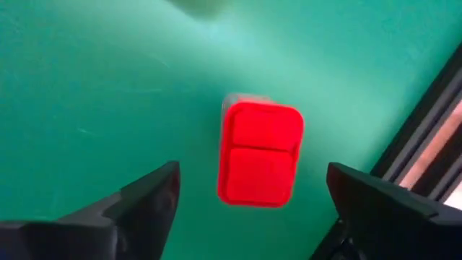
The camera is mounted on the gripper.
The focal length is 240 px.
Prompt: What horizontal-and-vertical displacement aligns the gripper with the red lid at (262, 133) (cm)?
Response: right: 0.6, then up: 0.6

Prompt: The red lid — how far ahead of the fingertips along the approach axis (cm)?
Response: 3.4

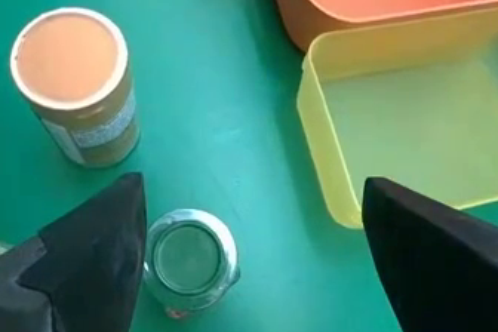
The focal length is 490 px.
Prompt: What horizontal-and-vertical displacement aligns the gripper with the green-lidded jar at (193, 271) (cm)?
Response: left: 1.9, then down: 8.4

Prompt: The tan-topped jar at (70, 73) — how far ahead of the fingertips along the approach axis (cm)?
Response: 13.5

